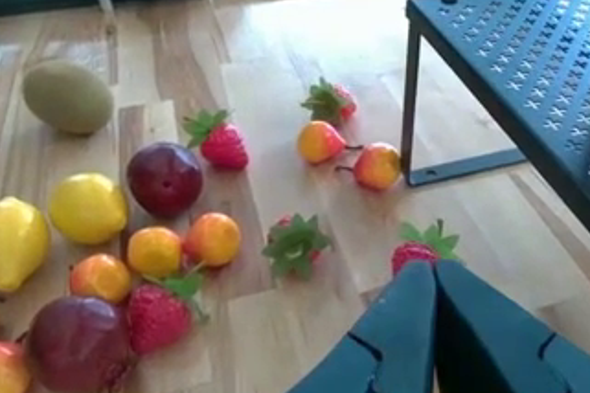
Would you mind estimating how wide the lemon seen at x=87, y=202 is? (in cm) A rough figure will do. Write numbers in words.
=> five centimetres
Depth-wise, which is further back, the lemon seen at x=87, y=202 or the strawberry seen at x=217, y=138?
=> the strawberry
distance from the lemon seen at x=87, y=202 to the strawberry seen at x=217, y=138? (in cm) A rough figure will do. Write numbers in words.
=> ten centimetres
